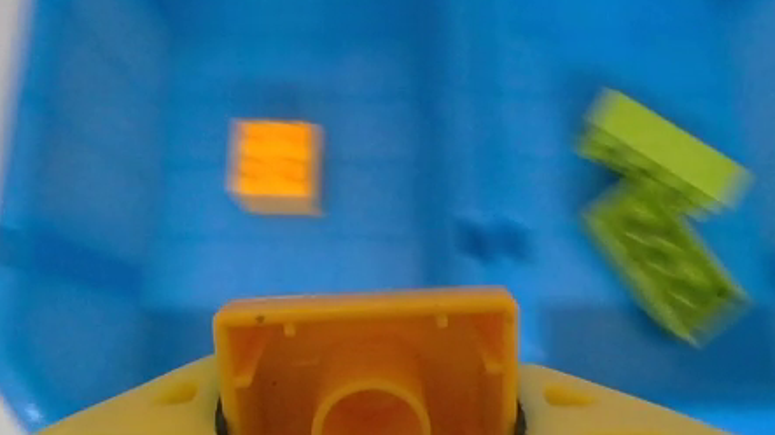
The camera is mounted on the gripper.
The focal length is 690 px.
The spot occupied by the orange lego at (370, 406) is where the small green lego at (630, 137) needs to end up; what move in the camera's left/right, up/down and forward/back directions gets it there?
(a) left 11 cm, up 3 cm, back 22 cm (b) right 11 cm, up 3 cm, back 22 cm (c) left 11 cm, down 3 cm, back 22 cm (d) right 11 cm, down 3 cm, back 22 cm

c

Based on the image, is the small green lego at (630, 137) more than 1 cm across?
(a) Yes (b) No

a

